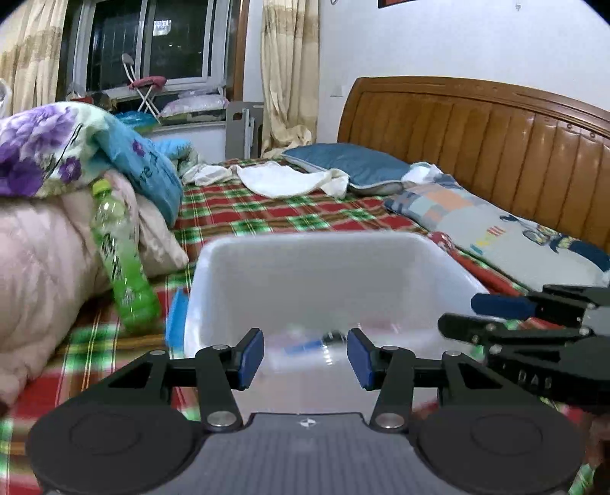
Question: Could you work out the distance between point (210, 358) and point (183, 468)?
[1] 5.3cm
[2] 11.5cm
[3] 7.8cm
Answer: [1]

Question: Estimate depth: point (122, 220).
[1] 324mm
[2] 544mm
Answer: [1]

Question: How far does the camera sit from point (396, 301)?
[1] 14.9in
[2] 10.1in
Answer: [1]

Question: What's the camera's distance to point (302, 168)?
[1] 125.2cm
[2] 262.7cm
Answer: [1]

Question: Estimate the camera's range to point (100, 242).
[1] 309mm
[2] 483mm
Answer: [1]

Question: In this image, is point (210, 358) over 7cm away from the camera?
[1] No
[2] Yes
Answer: [2]

